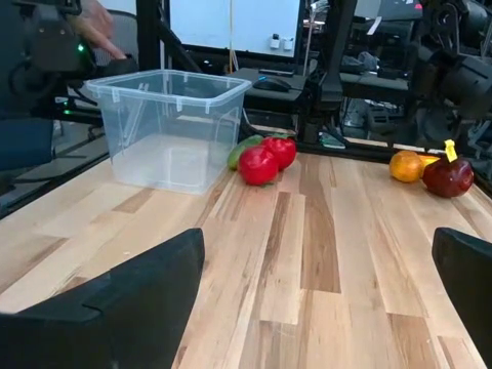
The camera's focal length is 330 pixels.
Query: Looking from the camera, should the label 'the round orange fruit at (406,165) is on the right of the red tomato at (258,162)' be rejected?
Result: No
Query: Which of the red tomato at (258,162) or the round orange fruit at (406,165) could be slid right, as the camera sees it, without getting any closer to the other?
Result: The round orange fruit
